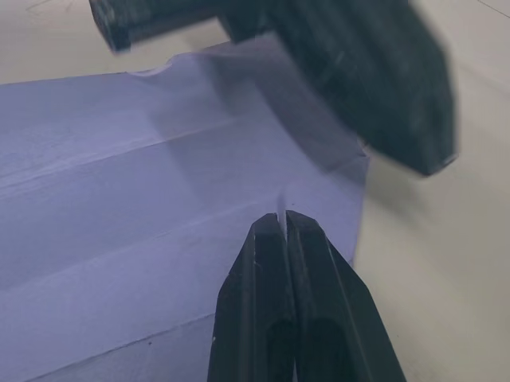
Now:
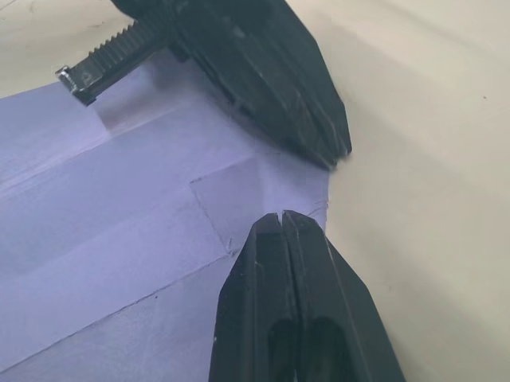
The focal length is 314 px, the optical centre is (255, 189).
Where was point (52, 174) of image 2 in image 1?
[57, 181]
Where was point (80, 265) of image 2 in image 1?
[69, 290]
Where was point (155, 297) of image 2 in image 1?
[149, 343]
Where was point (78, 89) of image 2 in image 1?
moved
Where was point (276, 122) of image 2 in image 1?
moved
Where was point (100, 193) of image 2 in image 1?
[105, 211]
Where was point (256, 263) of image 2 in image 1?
on the gripper
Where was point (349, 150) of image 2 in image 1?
moved
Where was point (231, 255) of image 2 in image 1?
hidden
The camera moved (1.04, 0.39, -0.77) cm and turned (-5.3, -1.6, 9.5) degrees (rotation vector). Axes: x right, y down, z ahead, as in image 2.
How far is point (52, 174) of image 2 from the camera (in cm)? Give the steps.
Match in image 1: (57, 181)
Lens distortion: small
With the camera's turn undone = (57, 181) rotated by (5.3, 1.6, -9.5) degrees = (68, 184)
Disparity in x = 68 − 52 = 16 px
Pixels from centre = 68 − 255 = -187 px
Depth = (focal length × move right − pixels from centre × move ahead) ÷ disparity = (314 × 1.04 − (-187) × (-0.77)) ÷ 16 = (326.56 − 143.99) ÷ 16 = 182.57 ÷ 16 = 11.4 cm
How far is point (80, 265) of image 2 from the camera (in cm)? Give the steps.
Match in image 1: (69, 290)
Lens distortion: small
With the camera's turn undone = (69, 290) rotated by (5.3, 1.6, -9.5) degrees = (102, 285)
Disparity in x = 102 − 80 = 22 px
Pixels from centre = 102 − 255 = -153 px
Depth = (focal length × move right − pixels from centre × move ahead) ÷ disparity = (314 × 1.04 − (-153) × (-0.77)) ÷ 22 = (326.56 − 117.81) ÷ 22 = 208.75 ÷ 22 = 9.5 cm
